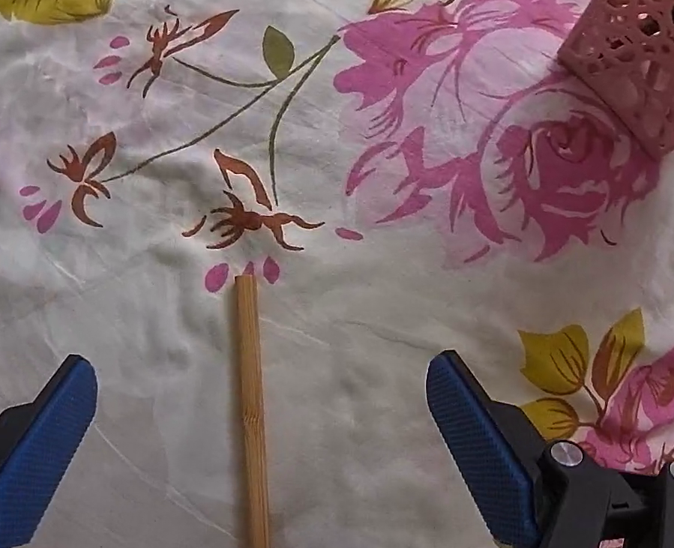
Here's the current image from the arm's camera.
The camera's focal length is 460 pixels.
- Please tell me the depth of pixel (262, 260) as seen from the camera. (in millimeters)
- 155 mm
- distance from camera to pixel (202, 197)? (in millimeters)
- 157 mm
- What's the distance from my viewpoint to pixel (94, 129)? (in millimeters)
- 159 mm
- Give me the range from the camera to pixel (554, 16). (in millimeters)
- 178 mm
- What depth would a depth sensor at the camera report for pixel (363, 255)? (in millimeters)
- 157 mm
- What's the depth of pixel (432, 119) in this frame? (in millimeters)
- 166 mm
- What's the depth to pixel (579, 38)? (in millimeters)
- 156 mm
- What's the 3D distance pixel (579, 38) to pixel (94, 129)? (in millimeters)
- 205 mm
